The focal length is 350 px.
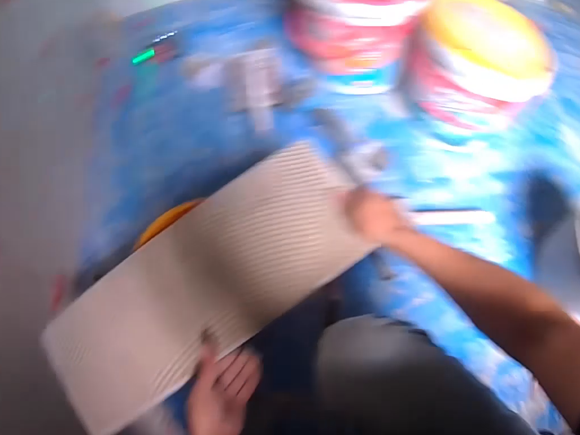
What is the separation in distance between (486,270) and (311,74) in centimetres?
77.7

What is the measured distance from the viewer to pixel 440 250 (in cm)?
39.5

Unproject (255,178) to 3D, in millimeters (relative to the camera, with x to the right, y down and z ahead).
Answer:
(-54, -61, 538)

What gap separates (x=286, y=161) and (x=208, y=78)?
0.514 metres

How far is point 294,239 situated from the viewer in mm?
519

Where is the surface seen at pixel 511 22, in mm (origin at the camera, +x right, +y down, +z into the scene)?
(487, -461, 580)

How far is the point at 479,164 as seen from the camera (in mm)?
828

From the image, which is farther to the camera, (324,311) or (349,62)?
(349,62)

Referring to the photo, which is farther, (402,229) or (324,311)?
(324,311)

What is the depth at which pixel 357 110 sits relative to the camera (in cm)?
96.5

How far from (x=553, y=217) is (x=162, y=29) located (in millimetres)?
1333

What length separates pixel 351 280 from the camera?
729 millimetres

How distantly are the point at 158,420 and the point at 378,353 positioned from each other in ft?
1.921

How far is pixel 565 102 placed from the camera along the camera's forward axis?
922 mm

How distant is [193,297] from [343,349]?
0.792 ft

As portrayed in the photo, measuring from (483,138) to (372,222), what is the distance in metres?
0.585

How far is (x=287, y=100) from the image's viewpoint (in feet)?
2.756

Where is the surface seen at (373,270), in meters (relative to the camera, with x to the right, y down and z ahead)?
(0.180, 0.114, 0.735)

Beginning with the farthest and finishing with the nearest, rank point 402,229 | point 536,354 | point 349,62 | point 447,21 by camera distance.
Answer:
point 349,62, point 447,21, point 402,229, point 536,354

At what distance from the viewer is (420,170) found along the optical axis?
0.852 metres

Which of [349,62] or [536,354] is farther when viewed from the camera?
[349,62]

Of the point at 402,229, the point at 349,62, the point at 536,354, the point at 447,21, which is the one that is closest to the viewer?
the point at 536,354

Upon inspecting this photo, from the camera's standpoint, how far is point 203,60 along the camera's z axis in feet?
2.979
